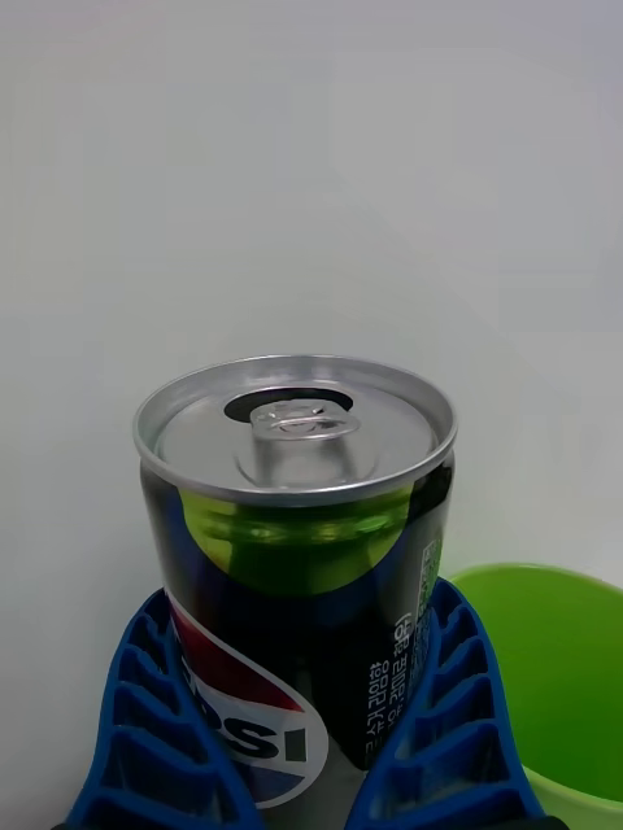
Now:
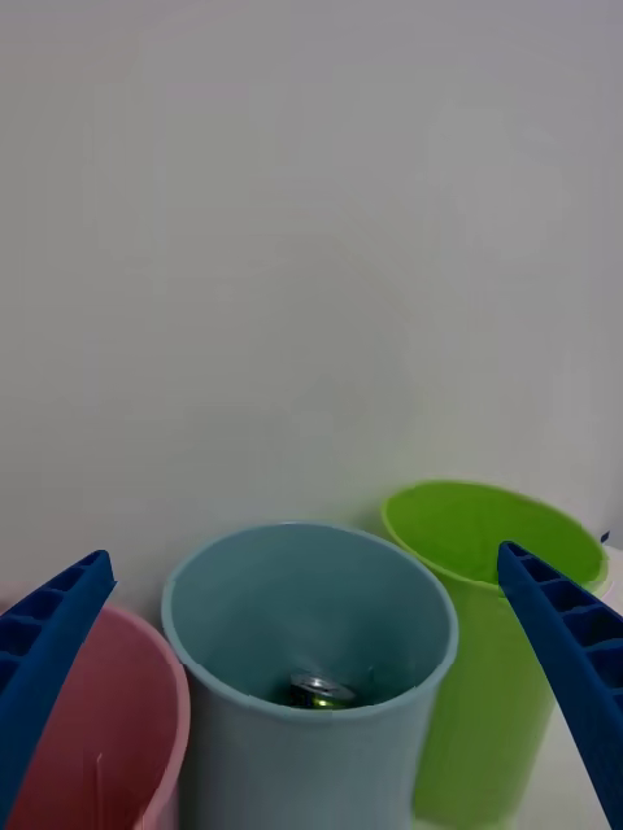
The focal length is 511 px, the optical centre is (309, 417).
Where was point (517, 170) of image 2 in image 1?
[564, 145]
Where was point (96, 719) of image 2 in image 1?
out of view
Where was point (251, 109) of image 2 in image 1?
[152, 111]
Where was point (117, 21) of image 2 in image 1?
out of view
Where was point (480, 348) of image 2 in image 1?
[527, 386]
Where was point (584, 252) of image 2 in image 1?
out of view
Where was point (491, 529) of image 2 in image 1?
[557, 620]
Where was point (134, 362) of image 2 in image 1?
[16, 529]
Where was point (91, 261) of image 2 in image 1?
out of view
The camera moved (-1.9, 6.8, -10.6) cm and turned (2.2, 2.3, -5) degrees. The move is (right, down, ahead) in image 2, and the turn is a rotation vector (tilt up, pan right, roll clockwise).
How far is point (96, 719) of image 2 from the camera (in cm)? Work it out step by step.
In image 1: out of view, so can't triangulate
Depth by eye ≈ 27.5 cm
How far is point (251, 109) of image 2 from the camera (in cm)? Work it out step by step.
In image 1: (152, 111)
Lens distortion: small
With the camera's turn undone = (152, 111) rotated by (-2.2, -2.3, 5) degrees = (159, 120)
Shift in x = 159 - 251 = -92 px
Pixels from centre = 159 - 309 = -150 px
Depth = (focal length * move right - pixels from centre * move ahead) / shift = (511 * (-1.9) - (-150) * (-10.6)) / (-92) = (-970.9 - 1590) / (-92) = -2560.9 / (-92) = 27.8 cm
